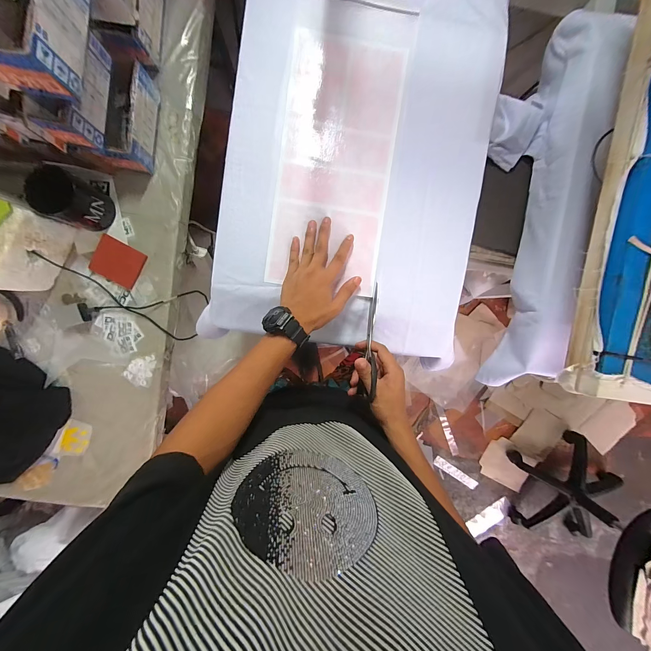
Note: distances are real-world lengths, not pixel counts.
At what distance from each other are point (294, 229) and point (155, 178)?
0.335 m

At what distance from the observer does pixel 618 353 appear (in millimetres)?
352

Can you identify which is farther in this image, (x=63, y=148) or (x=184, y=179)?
(x=184, y=179)

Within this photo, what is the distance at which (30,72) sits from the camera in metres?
0.350

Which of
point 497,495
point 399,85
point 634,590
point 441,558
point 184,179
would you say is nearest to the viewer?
point 441,558

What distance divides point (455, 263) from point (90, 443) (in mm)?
793

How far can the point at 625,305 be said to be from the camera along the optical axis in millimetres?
350

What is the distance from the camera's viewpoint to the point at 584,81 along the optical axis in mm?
459

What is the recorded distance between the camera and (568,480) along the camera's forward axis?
1.355 meters

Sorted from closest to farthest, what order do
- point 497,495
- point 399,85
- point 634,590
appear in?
point 399,85 < point 634,590 < point 497,495

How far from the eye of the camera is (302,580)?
196 mm

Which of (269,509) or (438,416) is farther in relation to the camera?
(438,416)

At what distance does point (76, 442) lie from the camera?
1.927 ft

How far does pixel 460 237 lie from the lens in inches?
17.98

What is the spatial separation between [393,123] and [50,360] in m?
0.774

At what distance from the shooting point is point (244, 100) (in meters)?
0.429

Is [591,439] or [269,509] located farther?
[591,439]

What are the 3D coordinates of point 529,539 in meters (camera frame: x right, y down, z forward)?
(1.081, 1.137, 1.489)

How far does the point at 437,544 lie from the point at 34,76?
68.6cm

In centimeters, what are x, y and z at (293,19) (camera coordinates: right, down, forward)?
(-4.8, -46.1, 42.3)

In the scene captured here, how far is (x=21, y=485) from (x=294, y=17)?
3.233 ft

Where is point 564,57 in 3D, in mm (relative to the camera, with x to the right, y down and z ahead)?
(425, -477, 500)

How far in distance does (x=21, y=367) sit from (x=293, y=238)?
59.6 cm
